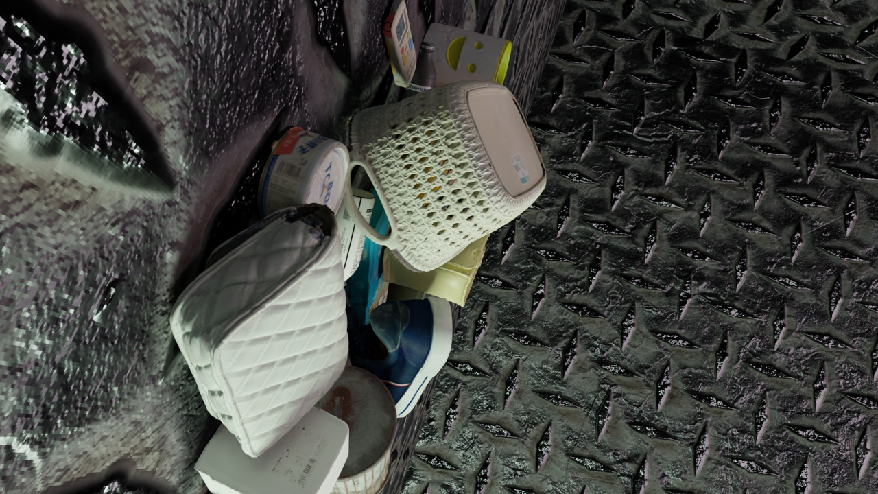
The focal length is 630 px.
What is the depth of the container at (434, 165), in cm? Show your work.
Opposite edges: (350, 169), (545, 169)
Actual size ≈ 21.1 cm
Size in pixels = 545 - 350 = 195 px
Distance = focal length * actual size / size in pixels = 630 * 21.1 / 195 = 68.2 cm
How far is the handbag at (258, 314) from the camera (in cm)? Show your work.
Opposite edges: (258, 222), (258, 456)
Actual size ≈ 18.4 cm
Size in pixels = 456 - 222 = 234 px
Distance = focal length * actual size / size in pixels = 630 * 18.4 / 234 = 49.5 cm
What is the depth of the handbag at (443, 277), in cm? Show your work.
Opposite edges: (382, 265), (480, 265)
Actual size ≈ 12.7 cm
Size in pixels = 480 - 382 = 98 px
Distance = focal length * actual size / size in pixels = 630 * 12.7 / 98 = 81.6 cm
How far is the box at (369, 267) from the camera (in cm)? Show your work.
Opposite edges: (372, 190), (366, 324)
Actual size ≈ 17.7 cm
Size in pixels = sqrt((372 - 366)^2 + (324 - 190)^2) = 134 px
Distance = focal length * actual size / size in pixels = 630 * 17.7 / 134 = 83.2 cm
